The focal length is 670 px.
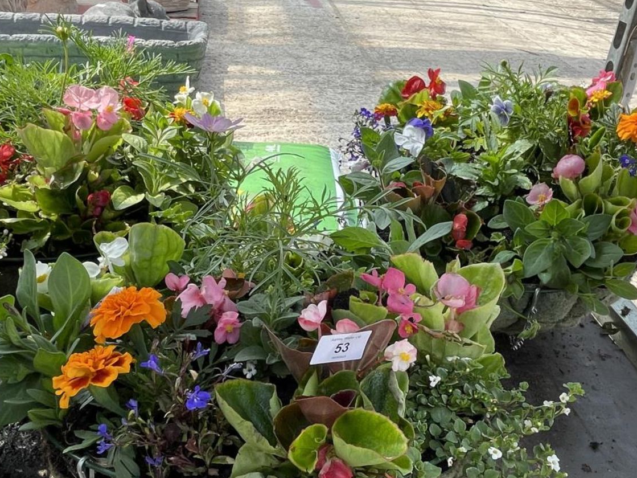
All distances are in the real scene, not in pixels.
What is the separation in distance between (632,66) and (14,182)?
1.58 metres

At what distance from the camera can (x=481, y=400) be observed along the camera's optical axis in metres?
0.85

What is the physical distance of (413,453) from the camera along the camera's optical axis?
734 mm

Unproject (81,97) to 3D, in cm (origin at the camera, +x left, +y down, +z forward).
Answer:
(40, -24, 115)

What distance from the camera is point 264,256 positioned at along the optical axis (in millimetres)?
926

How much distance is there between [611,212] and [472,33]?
428 centimetres

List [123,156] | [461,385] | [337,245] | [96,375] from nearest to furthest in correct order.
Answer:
[96,375]
[461,385]
[337,245]
[123,156]

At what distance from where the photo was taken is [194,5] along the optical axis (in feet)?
16.0

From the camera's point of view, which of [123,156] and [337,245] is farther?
[123,156]

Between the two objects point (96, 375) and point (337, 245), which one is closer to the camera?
point (96, 375)

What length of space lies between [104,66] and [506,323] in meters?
0.99

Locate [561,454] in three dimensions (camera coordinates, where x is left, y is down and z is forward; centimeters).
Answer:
(-45, 40, 119)

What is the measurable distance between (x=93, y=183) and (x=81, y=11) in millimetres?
4069

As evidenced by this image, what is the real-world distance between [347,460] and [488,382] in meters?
0.27

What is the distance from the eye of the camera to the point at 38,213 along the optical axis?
1.17 m

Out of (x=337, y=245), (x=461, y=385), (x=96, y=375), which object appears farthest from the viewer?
(x=337, y=245)

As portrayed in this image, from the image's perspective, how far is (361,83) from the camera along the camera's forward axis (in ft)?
12.7

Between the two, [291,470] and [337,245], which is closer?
[291,470]

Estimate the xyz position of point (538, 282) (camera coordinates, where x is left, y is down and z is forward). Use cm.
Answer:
(-40, 8, 121)

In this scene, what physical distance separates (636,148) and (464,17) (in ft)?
15.0

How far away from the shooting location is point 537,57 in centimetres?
470

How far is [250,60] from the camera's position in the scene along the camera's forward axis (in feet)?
13.7

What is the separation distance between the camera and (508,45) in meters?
4.92
